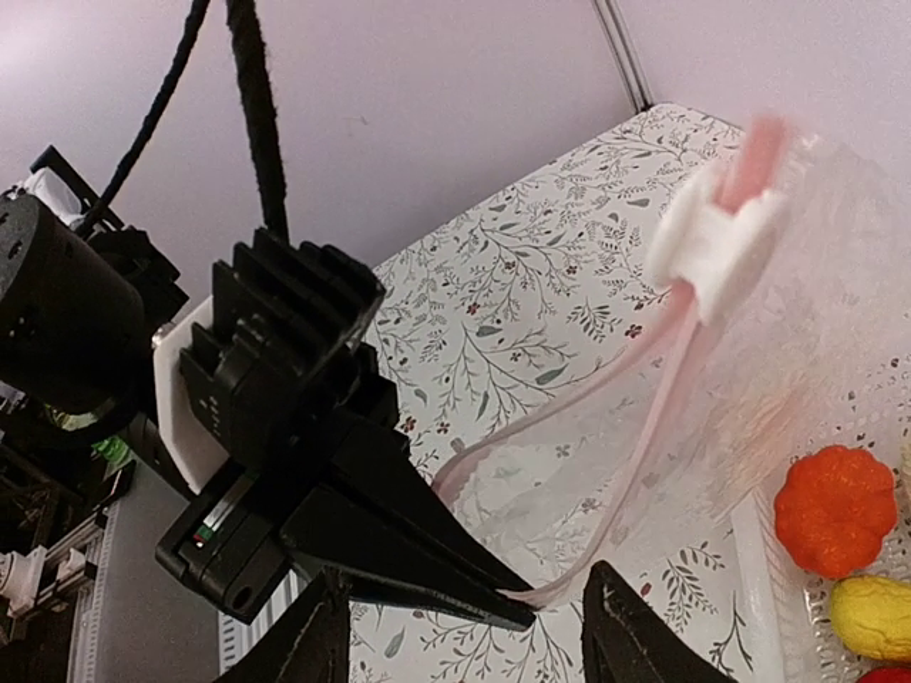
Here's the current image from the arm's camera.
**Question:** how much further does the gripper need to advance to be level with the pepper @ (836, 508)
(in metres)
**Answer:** Looks like 0.078 metres.

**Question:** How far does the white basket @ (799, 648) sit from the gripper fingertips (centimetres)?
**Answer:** My estimate: 27.8 centimetres.

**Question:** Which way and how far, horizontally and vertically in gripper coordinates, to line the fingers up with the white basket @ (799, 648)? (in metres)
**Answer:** Shift 0.212 metres right and 0.175 metres down.

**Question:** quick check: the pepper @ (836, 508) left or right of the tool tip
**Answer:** Right.

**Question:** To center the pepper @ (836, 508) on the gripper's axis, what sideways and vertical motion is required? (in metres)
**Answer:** You'd move 0.208 metres right and 0.083 metres down.

